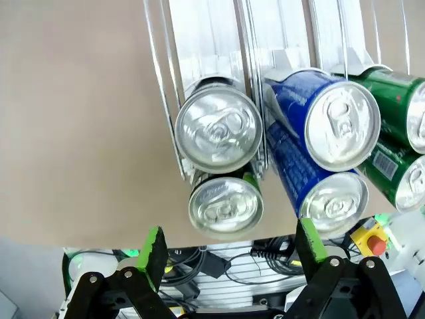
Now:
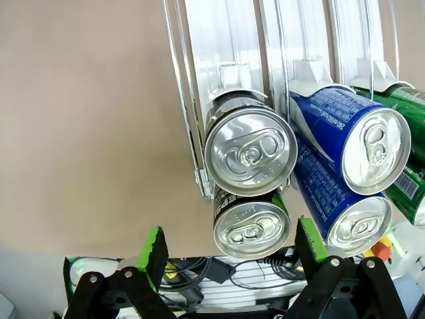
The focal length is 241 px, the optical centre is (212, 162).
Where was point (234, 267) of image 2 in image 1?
[228, 261]
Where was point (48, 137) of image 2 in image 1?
[45, 130]
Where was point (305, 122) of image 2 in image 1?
[278, 105]
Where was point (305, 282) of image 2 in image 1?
[301, 277]
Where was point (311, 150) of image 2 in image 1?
[288, 134]
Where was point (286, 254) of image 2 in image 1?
[280, 249]
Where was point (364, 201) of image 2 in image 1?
[336, 178]
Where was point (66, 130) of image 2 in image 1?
[61, 124]
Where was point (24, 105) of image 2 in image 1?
[22, 101]
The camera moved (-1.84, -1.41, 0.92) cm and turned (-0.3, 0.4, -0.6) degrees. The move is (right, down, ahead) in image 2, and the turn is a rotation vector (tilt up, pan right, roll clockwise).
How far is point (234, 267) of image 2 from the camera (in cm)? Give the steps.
Same point in image 1: (228, 261)
Lens distortion: too large to triangulate
Depth ≈ 53.6 cm
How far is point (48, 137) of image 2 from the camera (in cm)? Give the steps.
Same point in image 1: (45, 130)
Lens distortion: too large to triangulate
Depth ≈ 25.7 cm
